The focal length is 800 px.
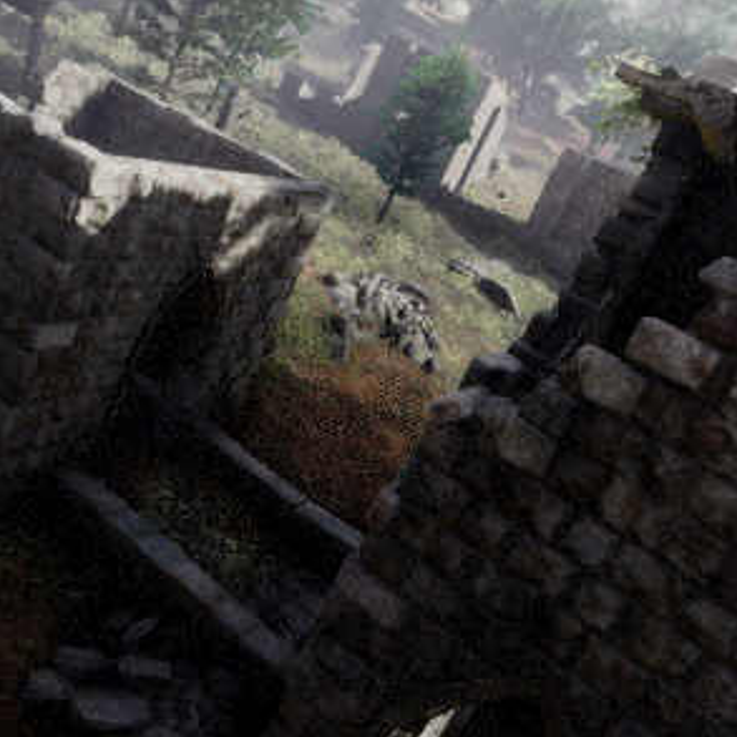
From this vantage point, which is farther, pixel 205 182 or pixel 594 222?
pixel 594 222

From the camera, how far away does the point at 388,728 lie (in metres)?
8.03

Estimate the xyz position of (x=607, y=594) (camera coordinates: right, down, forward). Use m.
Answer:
(1.88, 1.79, 6.99)

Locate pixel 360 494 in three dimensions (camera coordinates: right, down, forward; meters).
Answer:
(-0.24, 2.40, 16.26)

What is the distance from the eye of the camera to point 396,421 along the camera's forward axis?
764 inches

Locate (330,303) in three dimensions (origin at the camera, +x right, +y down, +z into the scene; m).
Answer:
(-1.18, -1.97, 22.97)

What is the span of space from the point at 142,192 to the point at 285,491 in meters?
5.86

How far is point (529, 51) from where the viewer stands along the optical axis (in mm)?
77100

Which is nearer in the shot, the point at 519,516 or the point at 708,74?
the point at 519,516

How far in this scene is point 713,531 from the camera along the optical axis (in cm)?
658

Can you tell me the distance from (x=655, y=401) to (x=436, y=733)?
4.30m

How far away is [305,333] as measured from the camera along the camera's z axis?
2002 centimetres

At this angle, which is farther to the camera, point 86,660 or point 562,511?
point 86,660

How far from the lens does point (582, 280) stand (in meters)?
10.0

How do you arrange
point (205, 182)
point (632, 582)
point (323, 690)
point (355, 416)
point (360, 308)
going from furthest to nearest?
1. point (360, 308)
2. point (355, 416)
3. point (205, 182)
4. point (323, 690)
5. point (632, 582)

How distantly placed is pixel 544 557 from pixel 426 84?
26.4 meters

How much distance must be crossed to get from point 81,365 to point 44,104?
6652 mm

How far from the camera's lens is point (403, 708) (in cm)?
789

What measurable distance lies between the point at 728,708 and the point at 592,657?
988 millimetres

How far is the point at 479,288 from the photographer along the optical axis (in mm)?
33069

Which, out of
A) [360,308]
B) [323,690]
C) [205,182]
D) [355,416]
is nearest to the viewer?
[323,690]

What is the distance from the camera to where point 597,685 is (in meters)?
7.13

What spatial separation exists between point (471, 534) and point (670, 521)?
1624mm
